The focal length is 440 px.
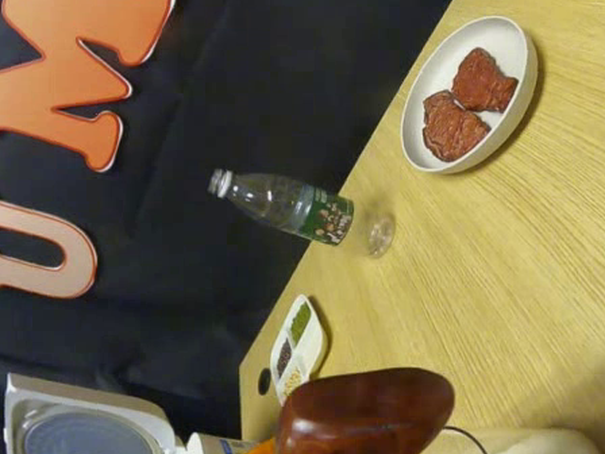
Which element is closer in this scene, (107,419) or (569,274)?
(569,274)

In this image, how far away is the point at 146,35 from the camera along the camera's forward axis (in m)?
0.572

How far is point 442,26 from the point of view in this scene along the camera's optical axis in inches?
21.24

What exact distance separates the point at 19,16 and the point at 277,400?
0.840 m

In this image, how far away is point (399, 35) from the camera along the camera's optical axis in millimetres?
605

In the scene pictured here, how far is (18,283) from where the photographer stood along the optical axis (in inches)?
32.05

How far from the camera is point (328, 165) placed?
2.428ft

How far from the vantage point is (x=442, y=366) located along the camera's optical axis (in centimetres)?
34.8

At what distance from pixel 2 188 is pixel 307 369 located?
0.676m

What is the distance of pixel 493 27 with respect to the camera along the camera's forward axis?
0.385 m

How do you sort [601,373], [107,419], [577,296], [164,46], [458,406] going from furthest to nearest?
[164,46] > [107,419] > [458,406] > [577,296] > [601,373]

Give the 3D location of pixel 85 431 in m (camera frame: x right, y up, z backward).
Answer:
(-0.277, -0.288, -0.439)

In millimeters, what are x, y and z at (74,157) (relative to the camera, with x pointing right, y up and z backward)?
(-400, 141, -678)

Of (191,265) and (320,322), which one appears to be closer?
(320,322)

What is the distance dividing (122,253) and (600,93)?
2.711 ft

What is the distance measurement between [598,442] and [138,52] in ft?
2.443

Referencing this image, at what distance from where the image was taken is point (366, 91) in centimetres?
66.1

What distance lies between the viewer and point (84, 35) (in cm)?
55.4

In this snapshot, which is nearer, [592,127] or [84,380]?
[592,127]

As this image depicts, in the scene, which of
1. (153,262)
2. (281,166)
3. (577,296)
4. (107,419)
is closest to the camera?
(577,296)

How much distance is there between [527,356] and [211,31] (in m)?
0.617

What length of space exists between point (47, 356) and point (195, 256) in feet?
1.626

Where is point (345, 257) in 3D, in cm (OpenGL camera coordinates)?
(6.1, -5.0, -61.9)
